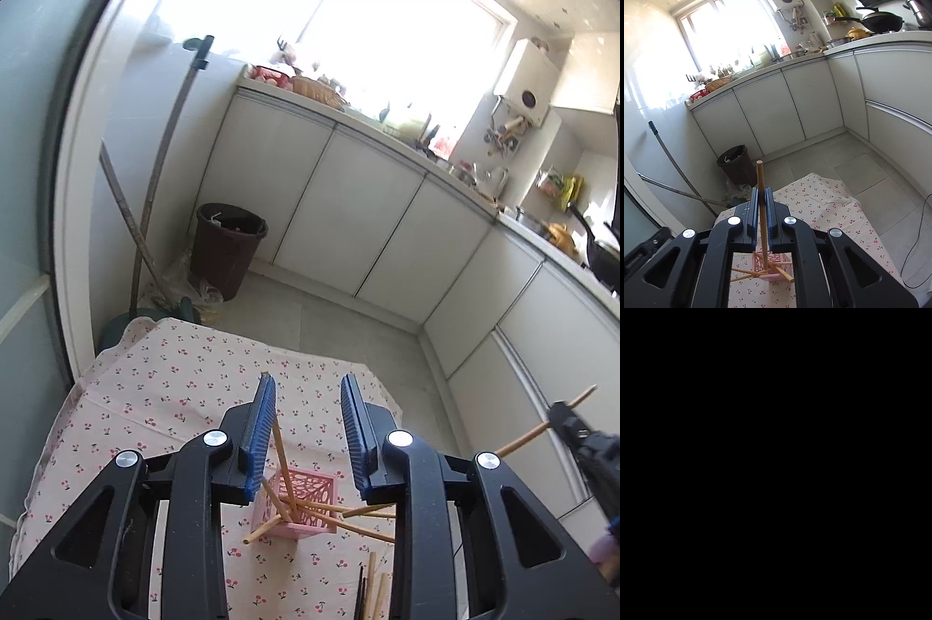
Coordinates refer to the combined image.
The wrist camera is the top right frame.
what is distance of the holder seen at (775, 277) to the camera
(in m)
~0.243 m.
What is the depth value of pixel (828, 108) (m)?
~1.175 m.
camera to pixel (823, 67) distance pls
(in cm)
~100.0 cm.
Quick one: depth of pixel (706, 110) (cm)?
~104.4 cm.
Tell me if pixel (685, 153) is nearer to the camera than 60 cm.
Nope.
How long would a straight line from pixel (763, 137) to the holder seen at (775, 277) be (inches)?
~42.3 in.
